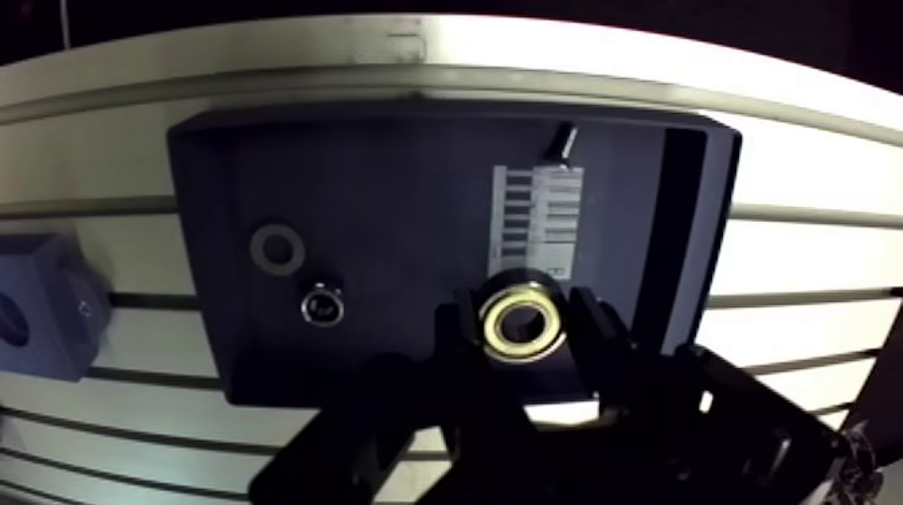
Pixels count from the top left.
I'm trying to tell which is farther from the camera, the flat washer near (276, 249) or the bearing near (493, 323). The flat washer.
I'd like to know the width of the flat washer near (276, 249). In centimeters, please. Something like 2cm.
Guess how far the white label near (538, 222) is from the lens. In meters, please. I'd say 0.20m.
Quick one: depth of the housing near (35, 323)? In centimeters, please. Its depth is about 20cm.
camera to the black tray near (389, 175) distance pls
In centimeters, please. Close to 20cm.
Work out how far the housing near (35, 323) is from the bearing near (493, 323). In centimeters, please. Around 22cm.
